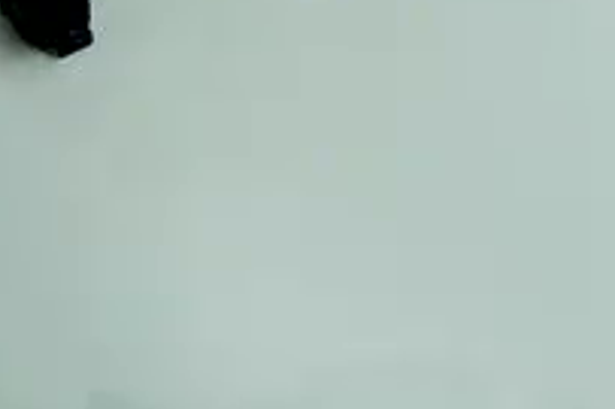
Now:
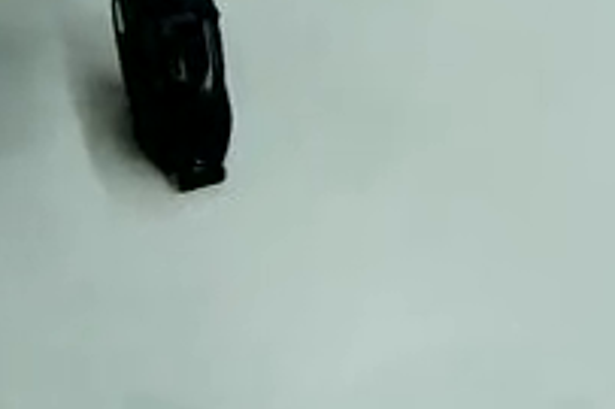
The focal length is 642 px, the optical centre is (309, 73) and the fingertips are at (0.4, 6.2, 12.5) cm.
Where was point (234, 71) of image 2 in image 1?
out of view
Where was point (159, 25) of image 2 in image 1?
out of view
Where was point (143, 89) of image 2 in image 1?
out of view
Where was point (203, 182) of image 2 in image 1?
[76, 47]
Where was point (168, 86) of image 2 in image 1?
out of view
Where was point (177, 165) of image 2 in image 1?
[53, 41]
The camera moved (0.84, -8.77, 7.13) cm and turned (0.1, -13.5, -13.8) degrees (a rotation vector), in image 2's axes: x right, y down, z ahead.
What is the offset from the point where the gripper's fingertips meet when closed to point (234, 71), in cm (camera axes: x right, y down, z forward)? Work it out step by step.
Match in image 1: out of view, so can't triangulate
Depth ≈ 37.5 cm
Right of the camera = (x − centre x) × depth / focal length = (234 − 309) × 37.5 / 642 = -4.4 cm
Down from the camera = (y − centre y) × depth / focal length = (71 − 73) × 37.5 / 642 = -0.1 cm
Offset = (right, down, depth) − fingertips = (-4.4, -0.1, 37.5) − (0.4, 6.2, 12.5) = (-4.8, -6.3, 25.0) cm
Would the fingertips close on that exact spot? no
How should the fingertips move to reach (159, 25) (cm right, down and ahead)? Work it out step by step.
Match in image 1: out of view, so can't triangulate
Depth ≈ 28.3 cm
Right of the camera ≈ -6.8 cm
Down from the camera ≈ -2.2 cm
Offset = (right, down, depth) − fingertips = (-6.8, -2.2, 28.3) − (0.4, 6.2, 12.5) = (-7.2, -8.4, 15.8) cm
Would the fingertips close on that exact spot? no
